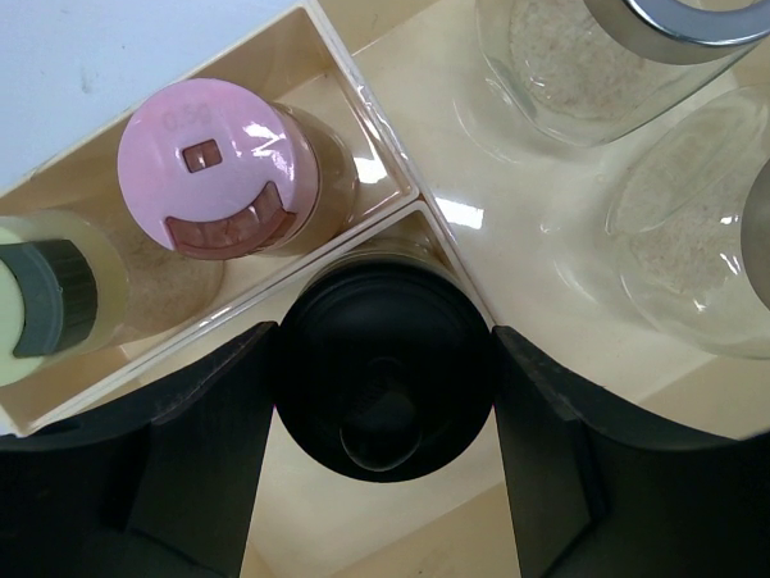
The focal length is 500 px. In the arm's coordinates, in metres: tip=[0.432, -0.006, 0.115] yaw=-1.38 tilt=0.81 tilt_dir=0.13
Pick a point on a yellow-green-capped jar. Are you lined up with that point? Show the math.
Yellow-green-capped jar: pixel (45, 303)
Spot straight below the gripper: (385, 335)
Gap right in the picture: about -0.090 m
Gap up in the picture: about 0.011 m
Picture right, in the arm's axes = (cos(yaw), sin(yaw)) = (cos(-1.38), sin(-1.38)) = (0.190, -0.982)
Picture up, in the arm's axes = (-sin(yaw), cos(yaw)) = (0.982, 0.190)
Move = gap right * picture right + gap up * picture up = -0.090 * (0.190, -0.982) + 0.011 * (0.982, 0.190) = (-0.006, 0.090) m
Goal = tip + move = (0.432, -0.006) + (-0.006, 0.090) = (0.426, 0.084) m
Distance to move = sqrt((-0.006)^2 + 0.090^2) = 0.090 m
Lined up (within 0.02 m)? 0.090 >= 0.02, so no
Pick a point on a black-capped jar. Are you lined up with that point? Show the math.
Black-capped jar: pixel (385, 373)
Spot straight below the gripper: (385, 335)
Gap right in the picture: about -0.001 m
Gap up in the picture: about -0.001 m
Picture right, in the arm's axes = (cos(yaw), sin(yaw)) = (cos(-1.38), sin(-1.38)) = (0.190, -0.982)
Picture up, in the arm's axes = (-sin(yaw), cos(yaw)) = (0.982, 0.190)
Move = gap right * picture right + gap up * picture up = -0.001 * (0.190, -0.982) + (-0.001) * (0.982, 0.190) = (-0.001, 0.001) m
Goal = tip + move = (0.432, -0.006) + (-0.001, 0.001) = (0.431, -0.005) m
Distance to move = sqrt((-0.001)^2 + 0.001^2) = 0.001 m
Lined up (within 0.02 m)? 0.001 < 0.02, so yes
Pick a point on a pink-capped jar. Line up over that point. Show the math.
Pink-capped jar: pixel (212, 162)
Spot straight below the gripper: (385, 335)
Gap right in the picture: about -0.045 m
Gap up in the picture: about 0.047 m
Picture right, in the arm's axes = (cos(yaw), sin(yaw)) = (cos(-1.38), sin(-1.38)) = (0.190, -0.982)
Picture up, in the arm's axes = (-sin(yaw), cos(yaw)) = (0.982, 0.190)
Move = gap right * picture right + gap up * picture up = -0.045 * (0.190, -0.982) + 0.047 * (0.982, 0.190) = (0.038, 0.053) m
Goal = tip + move = (0.432, -0.006) + (0.038, 0.053) = (0.470, 0.047) m
Distance to move = sqrt(0.038^2 + 0.053^2) = 0.065 m
Already lined up (within 0.02 m)? 0.065 >= 0.02, so no
